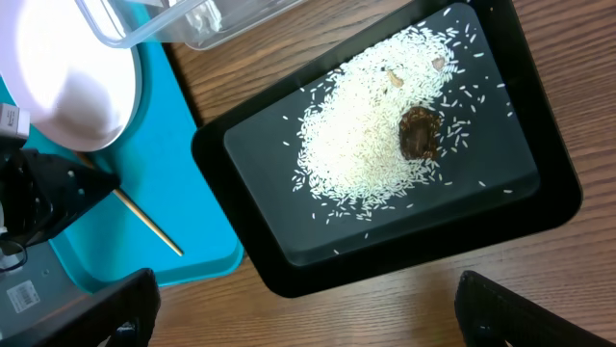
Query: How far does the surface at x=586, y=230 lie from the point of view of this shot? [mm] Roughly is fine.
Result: 250 mm
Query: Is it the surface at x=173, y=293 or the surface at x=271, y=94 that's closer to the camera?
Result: the surface at x=271, y=94
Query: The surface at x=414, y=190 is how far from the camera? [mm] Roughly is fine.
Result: 279 mm
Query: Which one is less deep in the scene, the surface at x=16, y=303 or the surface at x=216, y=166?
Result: the surface at x=216, y=166
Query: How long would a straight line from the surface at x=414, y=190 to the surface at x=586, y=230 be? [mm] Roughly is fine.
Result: 137 mm
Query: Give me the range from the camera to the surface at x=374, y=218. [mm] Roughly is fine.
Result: 299 mm
